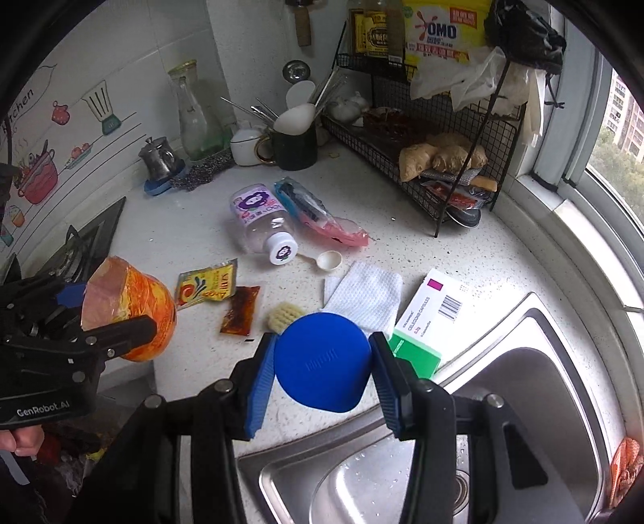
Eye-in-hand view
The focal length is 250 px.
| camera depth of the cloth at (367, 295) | 10.8 in |
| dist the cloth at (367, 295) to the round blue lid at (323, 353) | 7.0 in |
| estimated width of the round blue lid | 1.7 in |
